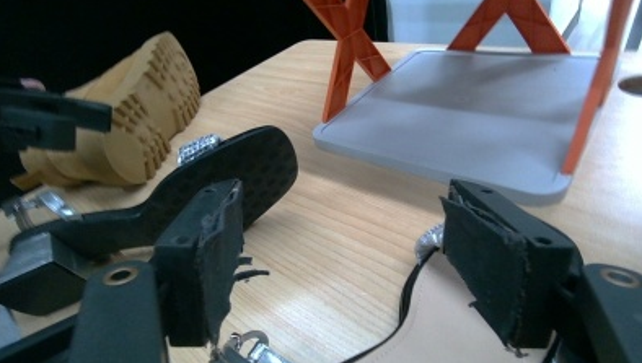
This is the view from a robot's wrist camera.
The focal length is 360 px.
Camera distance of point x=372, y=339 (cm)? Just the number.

21.0

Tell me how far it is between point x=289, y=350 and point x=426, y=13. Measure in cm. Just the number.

188.5

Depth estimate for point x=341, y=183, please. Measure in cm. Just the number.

33.2

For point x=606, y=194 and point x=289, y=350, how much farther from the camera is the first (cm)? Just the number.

4.1

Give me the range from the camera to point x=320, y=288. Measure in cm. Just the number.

24.5

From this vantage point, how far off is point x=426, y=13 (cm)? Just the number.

176.1

